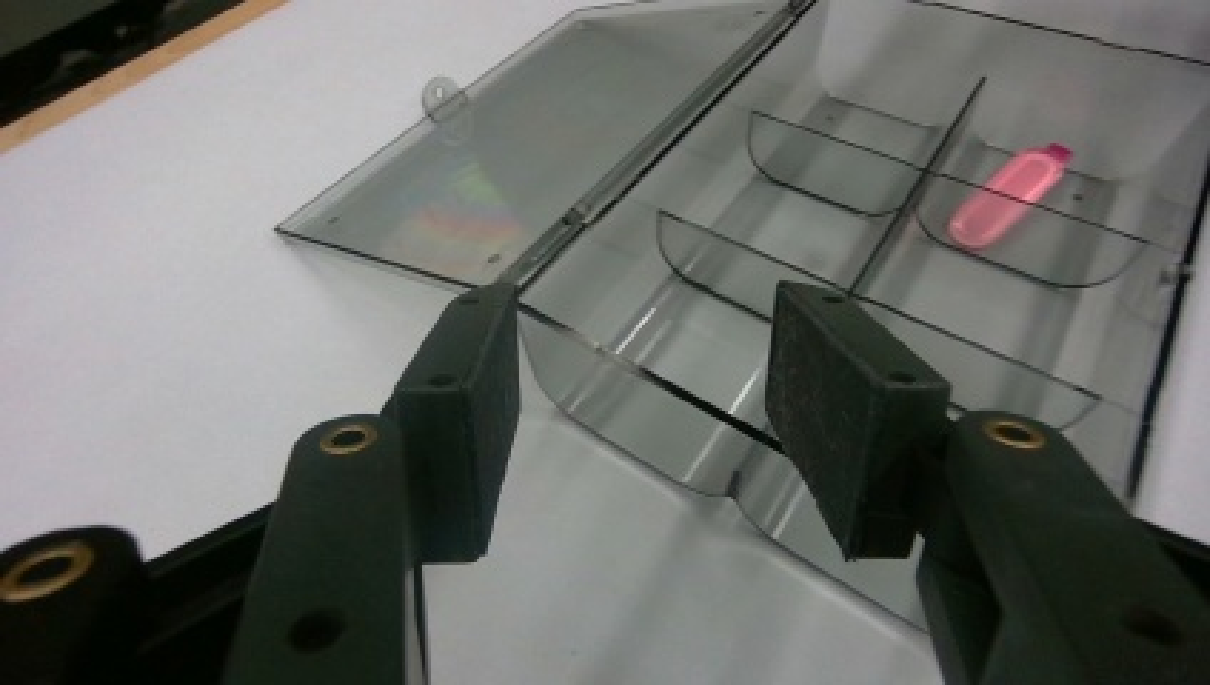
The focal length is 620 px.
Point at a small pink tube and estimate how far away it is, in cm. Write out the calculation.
Pixel: (1025, 178)
Edges: (994, 176), (1026, 209)
Apparent size = sqrt((1026 - 994)**2 + (209 - 176)**2) = 46 px
True size ~ 1.5 cm
Depth = focal length * true size / apparent size = 620 * 1.5 / 46 = 20.2 cm
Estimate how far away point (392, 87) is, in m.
0.285
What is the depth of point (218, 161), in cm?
25.9
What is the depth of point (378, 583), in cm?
5.4
